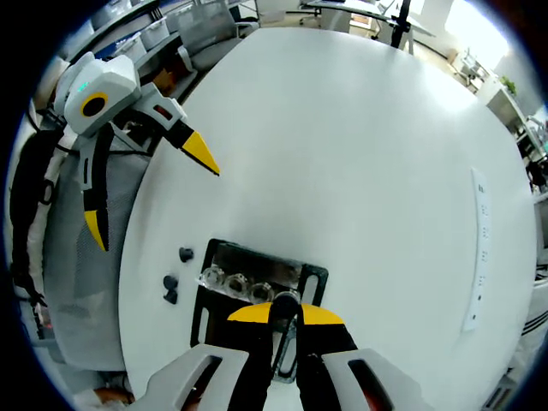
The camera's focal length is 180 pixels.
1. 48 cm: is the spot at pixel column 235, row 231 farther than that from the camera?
no
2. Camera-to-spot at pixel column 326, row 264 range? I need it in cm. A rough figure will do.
19 cm
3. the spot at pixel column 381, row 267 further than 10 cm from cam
yes
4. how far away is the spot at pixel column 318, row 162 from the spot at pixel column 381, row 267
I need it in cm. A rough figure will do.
15 cm
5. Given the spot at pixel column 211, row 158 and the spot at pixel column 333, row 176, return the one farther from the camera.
the spot at pixel column 333, row 176
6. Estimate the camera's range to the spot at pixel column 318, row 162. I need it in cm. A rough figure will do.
22 cm
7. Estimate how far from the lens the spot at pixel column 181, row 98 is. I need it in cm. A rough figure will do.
127 cm
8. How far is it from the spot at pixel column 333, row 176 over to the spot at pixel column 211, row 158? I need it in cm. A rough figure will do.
14 cm
